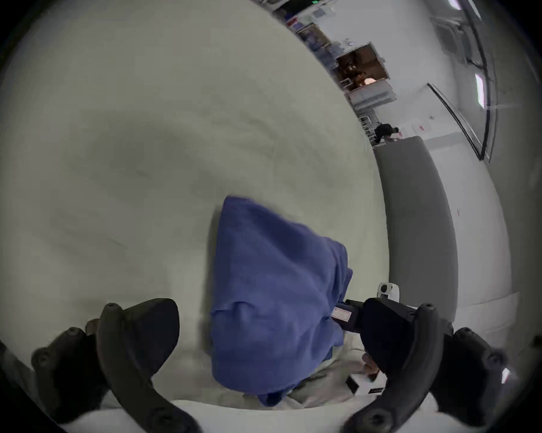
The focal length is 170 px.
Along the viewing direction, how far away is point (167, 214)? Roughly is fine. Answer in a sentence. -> It's roughly 12 cm from the lens.
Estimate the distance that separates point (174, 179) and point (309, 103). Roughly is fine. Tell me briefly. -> Around 43 cm.
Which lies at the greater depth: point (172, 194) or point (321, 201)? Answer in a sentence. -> Point (321, 201) is further away.
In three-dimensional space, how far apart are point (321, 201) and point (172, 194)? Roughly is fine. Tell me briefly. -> Somewhere around 26 cm.
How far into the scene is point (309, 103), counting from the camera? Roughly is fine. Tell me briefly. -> Somewhere near 39 cm.
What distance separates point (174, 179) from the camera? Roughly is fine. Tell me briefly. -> Approximately 13 cm.
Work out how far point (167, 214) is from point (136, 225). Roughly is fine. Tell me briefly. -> Looks like 3 cm.
